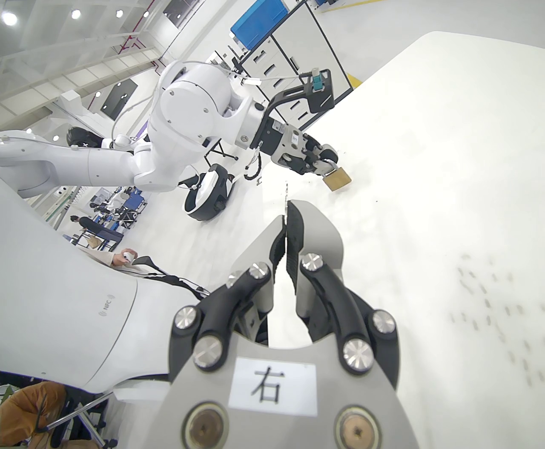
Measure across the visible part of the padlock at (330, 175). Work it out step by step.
True size ≈ 3.9 cm
Opposite edges: (324, 181), (341, 167)
Size in pixels = √((341 - 324)² + (181 - 167)²) = 22 px
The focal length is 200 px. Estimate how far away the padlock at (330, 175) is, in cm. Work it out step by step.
Distance from the camera = focal length × true size / size in pixels = 200 × 3.9 / 22 = 35.5 cm
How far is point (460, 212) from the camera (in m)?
0.237
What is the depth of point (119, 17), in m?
3.866
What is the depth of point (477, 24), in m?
1.411
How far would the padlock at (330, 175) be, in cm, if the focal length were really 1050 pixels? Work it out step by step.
Distance from the camera = focal length × true size / size in pixels = 1050 × 3.9 / 22 = 186.1 cm
